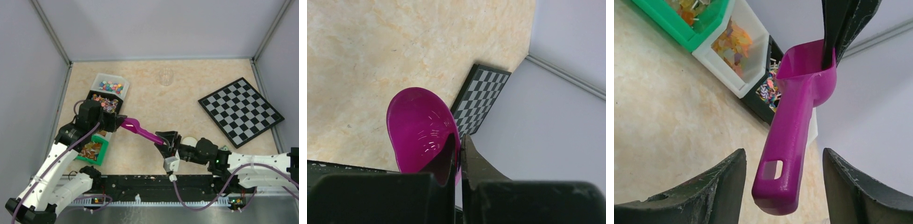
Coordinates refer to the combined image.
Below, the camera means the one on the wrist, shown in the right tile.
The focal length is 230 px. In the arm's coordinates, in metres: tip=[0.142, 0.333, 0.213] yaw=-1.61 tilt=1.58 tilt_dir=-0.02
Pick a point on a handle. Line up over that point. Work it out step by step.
Handle: at (788, 148)
Going straight down, the gripper lands at: (784, 154)
Gap right in the image ≈ -0.016 m
Gap up in the image ≈ -0.009 m (measured in the arm's xy plane; from this camera angle, the point appears above the landing spot)
Image right, in the arm's axes = (cos(yaw), sin(yaw)) = (cos(-1.61), sin(-1.61)) = (-0.039, -0.999)
Image up, in the arm's axes = (-sin(yaw), cos(yaw)) = (0.999, -0.039)
Move = gap right × image right + gap up × image up = -0.016 × (-0.039, -0.999) + (-0.009) × (0.999, -0.039) = (-0.008, 0.016) m
New position = tip + move = (0.142, 0.333) + (-0.008, 0.016) = (0.134, 0.349) m
Distance to move = √((-0.008)² + 0.016²) = 0.018 m
Lined up already (within 0.02 m)? 0.018 < 0.02, so yes
